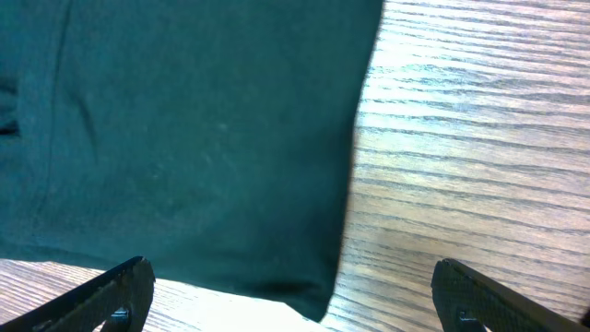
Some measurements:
Input: What depth would a depth sensor at the camera report for the spot at pixel (x=421, y=268)?
Output: The photo places the spot at pixel (x=421, y=268) at a depth of 171 mm.
Input: Give me the depth of the spot at pixel (x=218, y=143).
Output: Relative to the camera, the spot at pixel (x=218, y=143) sits at a depth of 185 mm.
Input: the depth at the spot at pixel (x=153, y=109)?
Output: The estimated depth of the spot at pixel (x=153, y=109) from the camera is 193 mm.
Input: From this vantage point, how far off is the spot at pixel (x=205, y=77)?
Output: The depth of the spot at pixel (x=205, y=77) is 182 mm.
